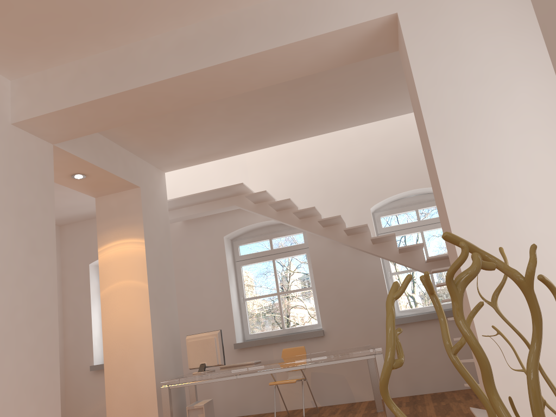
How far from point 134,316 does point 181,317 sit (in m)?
1.95

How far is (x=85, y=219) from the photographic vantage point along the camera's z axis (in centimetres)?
815

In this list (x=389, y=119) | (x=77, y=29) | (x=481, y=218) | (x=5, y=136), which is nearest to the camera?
(x=481, y=218)

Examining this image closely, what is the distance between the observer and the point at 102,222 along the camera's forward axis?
19.3 feet

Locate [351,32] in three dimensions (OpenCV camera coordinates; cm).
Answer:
(52, -125, 343)

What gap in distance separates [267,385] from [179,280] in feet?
6.85

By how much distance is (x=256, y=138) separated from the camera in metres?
5.96

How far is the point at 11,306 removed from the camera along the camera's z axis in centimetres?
357

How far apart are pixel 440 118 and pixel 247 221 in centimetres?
474

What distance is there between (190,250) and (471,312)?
7.06 meters

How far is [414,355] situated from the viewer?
6.45 meters

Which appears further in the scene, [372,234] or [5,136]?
[372,234]

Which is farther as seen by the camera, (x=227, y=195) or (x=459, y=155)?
(x=227, y=195)

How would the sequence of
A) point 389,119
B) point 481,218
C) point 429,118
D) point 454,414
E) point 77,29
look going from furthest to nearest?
1. point 389,119
2. point 454,414
3. point 77,29
4. point 429,118
5. point 481,218

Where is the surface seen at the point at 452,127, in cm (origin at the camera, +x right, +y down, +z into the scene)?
(109, -51, 302)

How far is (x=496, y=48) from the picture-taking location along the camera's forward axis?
3.06 m

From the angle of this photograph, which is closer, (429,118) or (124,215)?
(429,118)

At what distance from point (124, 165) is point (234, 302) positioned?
286cm

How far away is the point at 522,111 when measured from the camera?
9.63ft

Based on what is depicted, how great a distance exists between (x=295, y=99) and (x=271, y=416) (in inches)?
163

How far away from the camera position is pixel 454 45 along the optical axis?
10.3ft

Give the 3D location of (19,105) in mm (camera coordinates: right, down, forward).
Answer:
(-2135, -849, 3974)

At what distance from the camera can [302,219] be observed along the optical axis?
6556mm
